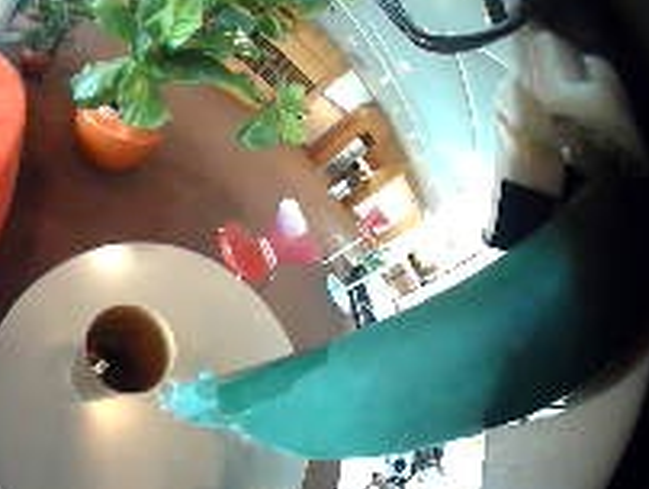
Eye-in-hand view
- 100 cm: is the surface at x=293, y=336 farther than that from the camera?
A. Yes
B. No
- A. Yes
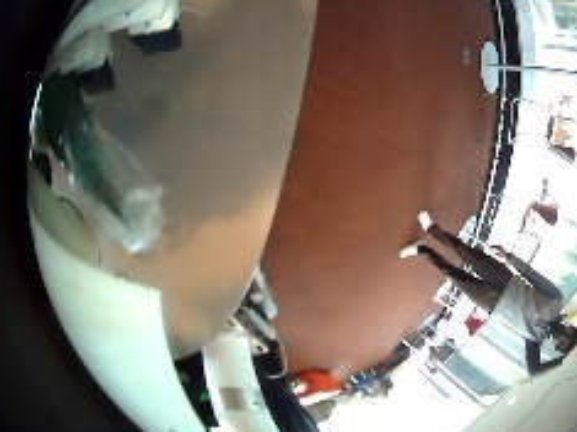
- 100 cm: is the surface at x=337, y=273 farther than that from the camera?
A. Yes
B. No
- A. Yes
